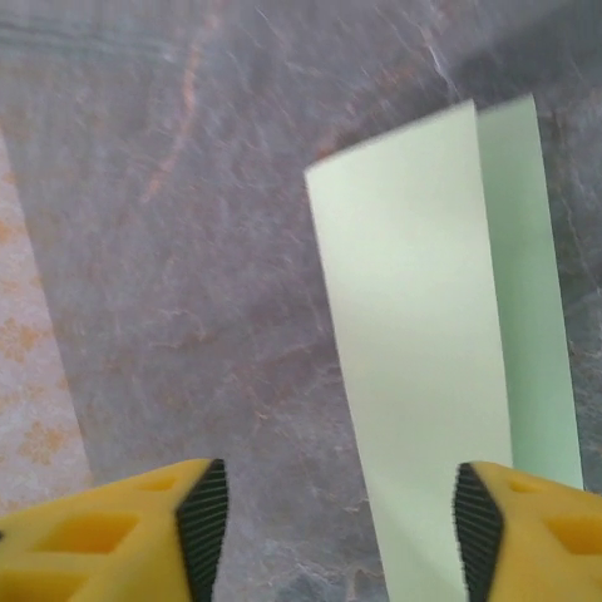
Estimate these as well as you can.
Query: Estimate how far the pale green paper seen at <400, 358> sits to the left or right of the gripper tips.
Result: right 0.022m
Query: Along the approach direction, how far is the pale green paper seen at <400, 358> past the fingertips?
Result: approximately 0.088m
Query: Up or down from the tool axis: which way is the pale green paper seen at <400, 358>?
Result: down
